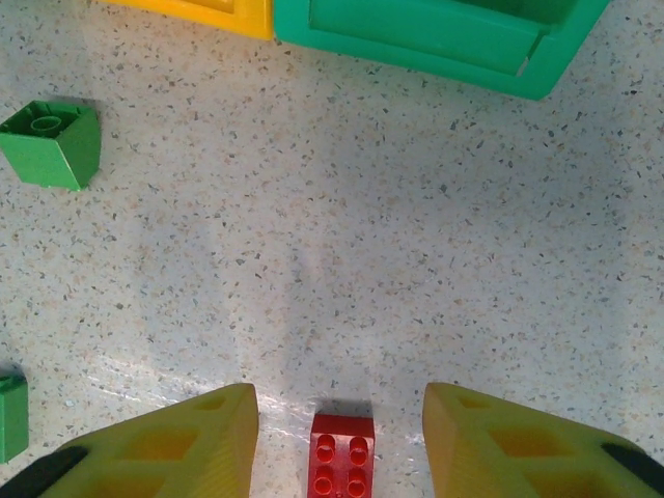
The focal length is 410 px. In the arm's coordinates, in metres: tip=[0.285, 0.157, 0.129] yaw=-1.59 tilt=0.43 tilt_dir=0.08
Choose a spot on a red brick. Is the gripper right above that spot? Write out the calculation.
Red brick: at (341, 457)
Where the gripper would land: (348, 314)
Gap right in the picture ≈ -0.004 m
Gap up in the picture ≈ -0.068 m
Picture right, in the arm's axes = (cos(yaw), sin(yaw)) = (cos(-1.59), sin(-1.59)) = (-0.019, -1.000)
Picture up, in the arm's axes = (-sin(yaw), cos(yaw)) = (1.000, -0.019)
Move = gap right * picture right + gap up * picture up = -0.004 * (-0.019, -1.000) + (-0.068) * (1.000, -0.019) = (-0.068, 0.005) m
Goal = tip + move = (0.285, 0.157) + (-0.068, 0.005) = (0.217, 0.162) m
Length of the move = sqrt((-0.068)^2 + 0.005^2) = 0.068 m
Lined up (within 0.02 m)? 0.068 >= 0.02, so no
